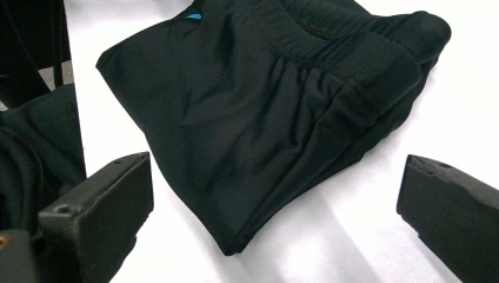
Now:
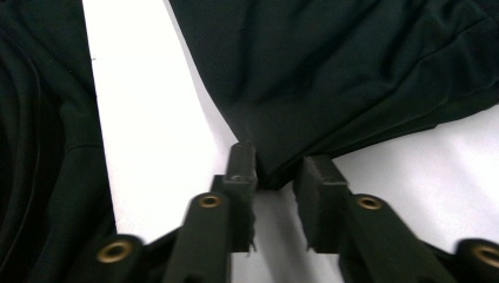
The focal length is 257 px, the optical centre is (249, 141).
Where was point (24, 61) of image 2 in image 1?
[30, 155]
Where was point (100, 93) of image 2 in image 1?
[88, 174]
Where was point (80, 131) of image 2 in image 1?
hidden
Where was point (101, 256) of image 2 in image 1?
on the gripper
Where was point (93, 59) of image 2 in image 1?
[83, 147]
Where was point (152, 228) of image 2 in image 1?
out of view
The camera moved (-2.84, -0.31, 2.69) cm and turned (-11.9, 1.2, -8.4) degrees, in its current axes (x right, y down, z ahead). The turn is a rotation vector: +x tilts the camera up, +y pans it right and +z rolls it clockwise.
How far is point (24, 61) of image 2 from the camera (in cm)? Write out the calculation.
In image 1: (30, 155)
Lens distortion: small
Without the rotation = (30, 155) rotated by (11.9, -1.2, 8.4) degrees = (19, 67)
Disparity in y = 67 - 61 = 6 px, too small to triangulate
Estimated depth ~ 21.1 cm
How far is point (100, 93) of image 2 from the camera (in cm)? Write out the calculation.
In image 1: (88, 174)
Lens distortion: small
Without the rotation = (88, 174) rotated by (11.9, -1.2, 8.4) degrees = (80, 96)
Disparity in x = 80 - 100 = -20 px
Pixels from centre = 80 - 249 = -169 px
Depth = (focal length * move right - pixels from centre * move ahead) / disparity = (257 * (-2.84) - (-169) * 2.69) / (-20) = (-729.88 - (-454.61)) / (-20) = -275.27 / (-20) = 13.8 cm
